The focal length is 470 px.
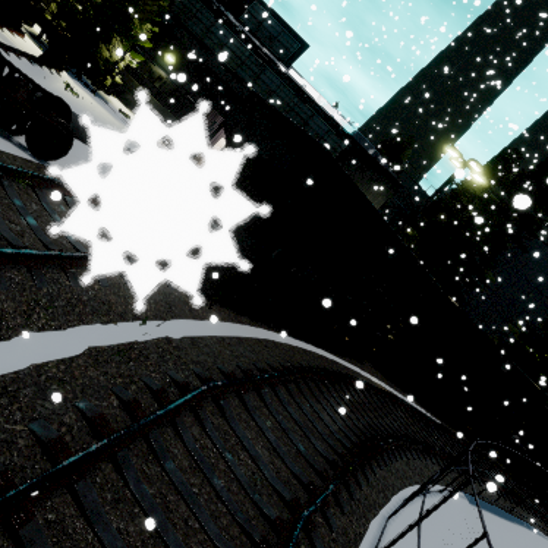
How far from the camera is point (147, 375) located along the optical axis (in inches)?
266

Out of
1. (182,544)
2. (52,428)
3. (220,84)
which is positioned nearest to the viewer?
(52,428)

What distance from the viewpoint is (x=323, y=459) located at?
9740 mm

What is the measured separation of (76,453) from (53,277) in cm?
272

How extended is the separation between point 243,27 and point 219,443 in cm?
2718

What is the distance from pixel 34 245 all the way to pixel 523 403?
27750 mm

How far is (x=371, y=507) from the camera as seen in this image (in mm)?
10191

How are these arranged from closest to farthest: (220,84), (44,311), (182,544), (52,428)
1. (52,428)
2. (182,544)
3. (44,311)
4. (220,84)

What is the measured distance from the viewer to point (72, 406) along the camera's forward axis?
5.09 meters

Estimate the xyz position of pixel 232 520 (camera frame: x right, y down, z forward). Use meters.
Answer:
(-0.56, 2.86, 6.08)

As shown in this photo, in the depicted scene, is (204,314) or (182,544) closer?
(182,544)

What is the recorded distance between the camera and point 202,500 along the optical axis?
5894mm

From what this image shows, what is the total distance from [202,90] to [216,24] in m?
3.79

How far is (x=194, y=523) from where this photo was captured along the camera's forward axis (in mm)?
5487

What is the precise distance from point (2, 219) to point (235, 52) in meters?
22.4

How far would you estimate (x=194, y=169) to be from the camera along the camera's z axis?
202 millimetres

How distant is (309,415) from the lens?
35.6ft

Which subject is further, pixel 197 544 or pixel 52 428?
pixel 197 544

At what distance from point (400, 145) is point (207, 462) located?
135ft

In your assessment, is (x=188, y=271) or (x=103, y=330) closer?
(x=188, y=271)

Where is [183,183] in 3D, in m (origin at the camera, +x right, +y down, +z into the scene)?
(-0.04, -0.04, 0.20)

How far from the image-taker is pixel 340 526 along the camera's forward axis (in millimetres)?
8422

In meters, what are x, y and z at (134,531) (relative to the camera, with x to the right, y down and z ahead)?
(-1.36, 2.37, 4.71)
